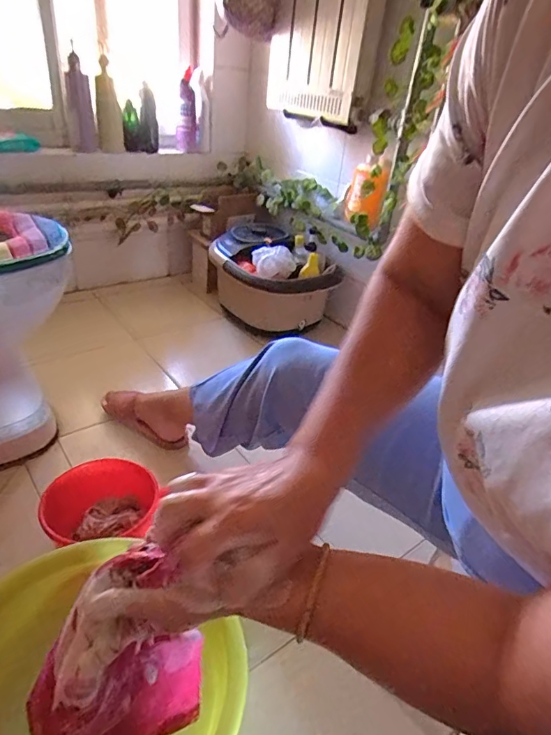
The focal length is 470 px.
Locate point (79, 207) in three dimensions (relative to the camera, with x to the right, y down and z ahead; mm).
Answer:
(-574, -469, 1377)

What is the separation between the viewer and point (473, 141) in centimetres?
27.4

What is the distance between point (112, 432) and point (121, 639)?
72.3cm

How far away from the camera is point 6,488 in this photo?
33.42 inches

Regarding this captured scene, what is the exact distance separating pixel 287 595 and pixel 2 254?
2.144ft

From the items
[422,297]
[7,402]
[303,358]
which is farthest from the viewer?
[7,402]

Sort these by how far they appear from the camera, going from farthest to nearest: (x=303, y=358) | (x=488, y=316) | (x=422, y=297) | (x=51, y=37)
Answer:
(x=51, y=37)
(x=303, y=358)
(x=422, y=297)
(x=488, y=316)

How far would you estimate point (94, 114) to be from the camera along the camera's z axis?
1.278 m

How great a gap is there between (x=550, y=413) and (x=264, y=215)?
1346 mm

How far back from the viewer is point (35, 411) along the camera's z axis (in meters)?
0.914

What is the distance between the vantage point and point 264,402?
27.63 inches

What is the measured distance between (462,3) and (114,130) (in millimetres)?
955

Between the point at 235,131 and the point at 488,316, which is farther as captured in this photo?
the point at 235,131

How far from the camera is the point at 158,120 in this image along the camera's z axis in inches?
56.48

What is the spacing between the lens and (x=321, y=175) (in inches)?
53.24

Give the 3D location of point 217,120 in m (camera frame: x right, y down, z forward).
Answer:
(-0.182, -0.773, 1.469)

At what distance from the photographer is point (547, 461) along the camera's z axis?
0.733 feet

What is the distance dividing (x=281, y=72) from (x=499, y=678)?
1365mm

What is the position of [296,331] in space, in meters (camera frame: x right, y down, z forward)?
(0.060, -0.105, 1.373)

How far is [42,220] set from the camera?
0.822m

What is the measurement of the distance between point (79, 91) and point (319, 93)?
2.060ft

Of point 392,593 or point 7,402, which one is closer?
point 392,593

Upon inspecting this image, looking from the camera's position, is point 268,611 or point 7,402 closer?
point 268,611
